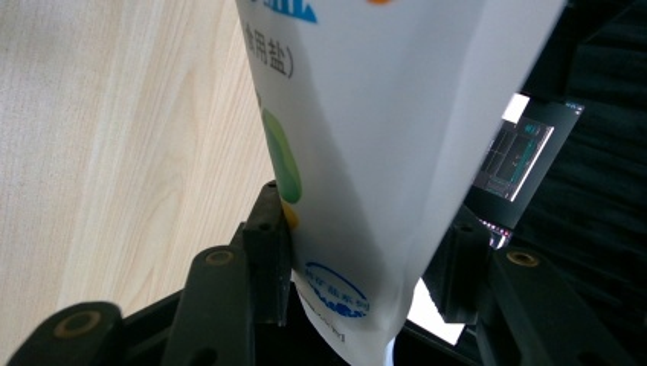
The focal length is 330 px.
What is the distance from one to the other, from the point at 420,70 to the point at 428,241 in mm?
36

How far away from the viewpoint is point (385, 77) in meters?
0.052

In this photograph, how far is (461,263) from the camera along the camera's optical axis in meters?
0.077

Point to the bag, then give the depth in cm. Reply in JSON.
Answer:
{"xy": [382, 115], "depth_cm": 5.6}

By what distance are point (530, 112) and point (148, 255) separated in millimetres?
1373

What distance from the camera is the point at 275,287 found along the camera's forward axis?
7.9 centimetres

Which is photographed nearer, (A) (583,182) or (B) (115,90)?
(B) (115,90)

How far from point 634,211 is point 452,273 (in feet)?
5.917

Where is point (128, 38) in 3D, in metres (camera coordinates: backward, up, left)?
(-0.166, 0.073, 0.098)

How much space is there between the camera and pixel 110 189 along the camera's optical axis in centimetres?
19.4

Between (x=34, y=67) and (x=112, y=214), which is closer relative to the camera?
(x=34, y=67)

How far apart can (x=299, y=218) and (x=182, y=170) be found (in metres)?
0.188

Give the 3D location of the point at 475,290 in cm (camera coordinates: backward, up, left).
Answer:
(-8.0, -2.6, -3.7)

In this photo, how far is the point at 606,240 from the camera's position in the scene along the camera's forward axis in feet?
4.638

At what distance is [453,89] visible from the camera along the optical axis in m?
0.051

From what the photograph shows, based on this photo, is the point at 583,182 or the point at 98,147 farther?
the point at 583,182

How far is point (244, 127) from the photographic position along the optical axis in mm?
290

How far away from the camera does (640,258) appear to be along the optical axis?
1.396 metres
